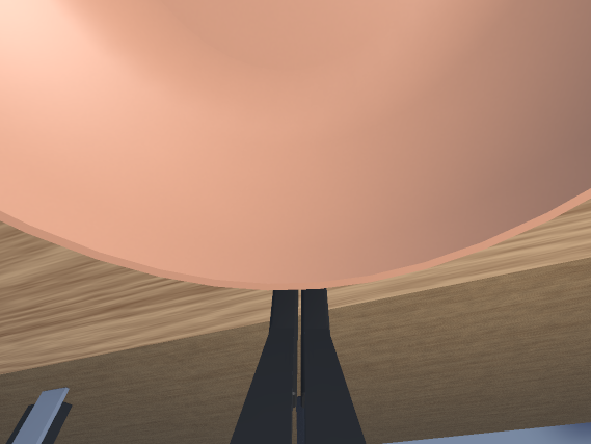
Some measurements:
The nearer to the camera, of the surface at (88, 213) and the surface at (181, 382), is the surface at (88, 213).
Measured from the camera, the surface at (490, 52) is 0.2 ft away.
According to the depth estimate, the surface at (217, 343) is 5.2 ft from the camera.
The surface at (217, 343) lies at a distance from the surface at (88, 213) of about 5.7 ft.
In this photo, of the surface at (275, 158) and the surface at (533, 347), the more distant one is the surface at (533, 347).
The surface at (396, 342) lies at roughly 5.4 ft from the camera.
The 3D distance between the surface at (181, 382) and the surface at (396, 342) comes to 4.9 ft.
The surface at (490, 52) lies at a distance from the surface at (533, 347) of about 7.8 ft.
